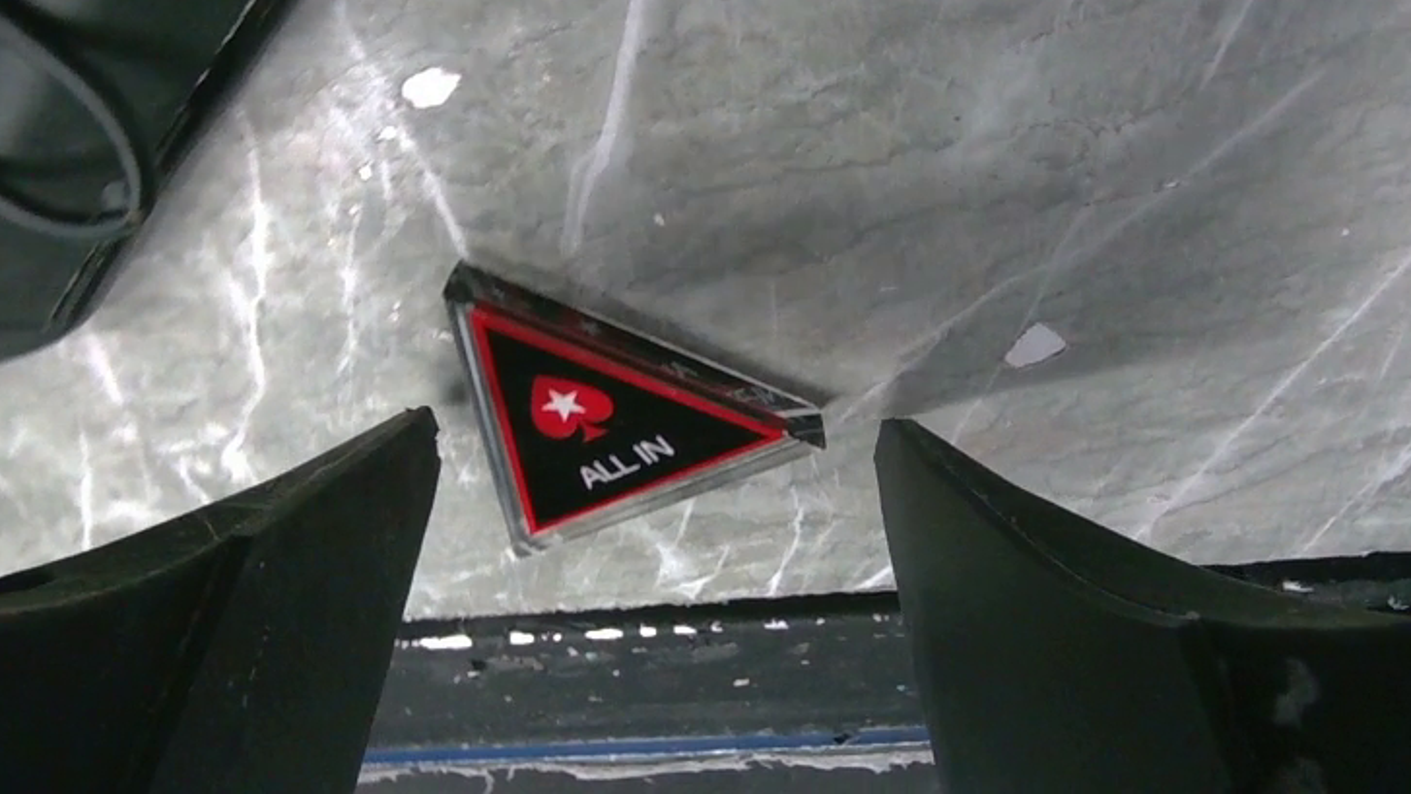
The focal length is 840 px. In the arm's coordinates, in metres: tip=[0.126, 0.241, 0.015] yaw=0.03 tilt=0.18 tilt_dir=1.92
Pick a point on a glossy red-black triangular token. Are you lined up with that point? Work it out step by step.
Glossy red-black triangular token: pixel (612, 433)
Where the gripper would land: (655, 425)
Gap right in the picture ≈ -0.008 m
Gap up in the picture ≈ -0.003 m
Picture right, in the arm's axes = (cos(yaw), sin(yaw)) = (cos(0.03), sin(0.03)) = (1.000, 0.030)
Picture up, in the arm's axes = (-sin(yaw), cos(yaw)) = (-0.030, 1.000)
Move = gap right · picture right + gap up · picture up = -0.008 · (1.000, 0.030) + (-0.003) · (-0.030, 1.000) = (-0.008, -0.003) m
Goal = tip + move = (0.126, 0.241) + (-0.008, -0.003) = (0.118, 0.238) m
Distance to move = √((-0.008)² + (-0.003)²) = 0.009 m
Lined up (within 0.02 m)? 0.009 < 0.02, so yes
